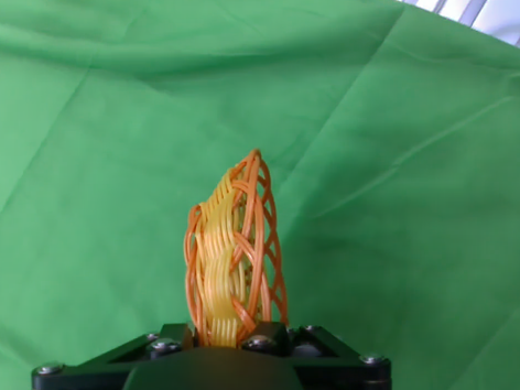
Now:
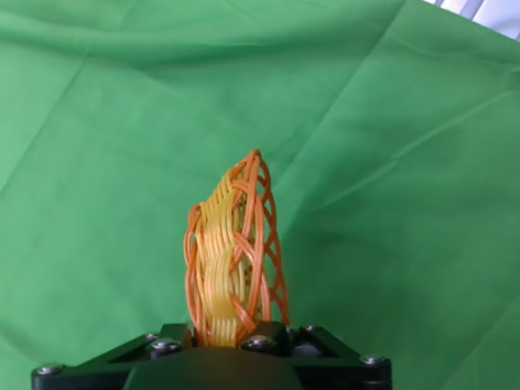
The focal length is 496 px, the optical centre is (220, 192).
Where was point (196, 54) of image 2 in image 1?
[197, 64]
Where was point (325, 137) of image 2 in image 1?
[326, 144]
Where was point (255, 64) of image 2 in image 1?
[255, 73]
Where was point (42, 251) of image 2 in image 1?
[47, 260]
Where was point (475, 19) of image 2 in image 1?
[474, 26]
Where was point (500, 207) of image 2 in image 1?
[502, 212]
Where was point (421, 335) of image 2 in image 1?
[425, 341]
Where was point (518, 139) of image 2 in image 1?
[518, 144]
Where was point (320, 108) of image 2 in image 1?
[320, 115]
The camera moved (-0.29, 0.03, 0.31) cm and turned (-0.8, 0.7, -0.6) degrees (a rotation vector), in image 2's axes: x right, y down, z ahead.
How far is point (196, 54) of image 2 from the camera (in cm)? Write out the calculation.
In image 1: (197, 64)
Lens distortion: small
With the camera's turn undone = (197, 64) rotated by (0.8, -0.7, 0.6) degrees = (192, 56)
Shift in x = 192 - 196 = -4 px, too small to triangulate
Depth by eye: about 36.7 cm
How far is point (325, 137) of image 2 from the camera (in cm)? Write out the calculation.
In image 1: (326, 144)
Lens distortion: small
With the camera's turn undone = (326, 144) rotated by (0.8, -0.7, 0.6) degrees = (320, 138)
Shift in x = 320 - 325 = -5 px, too small to triangulate
Depth by eye: about 35.6 cm
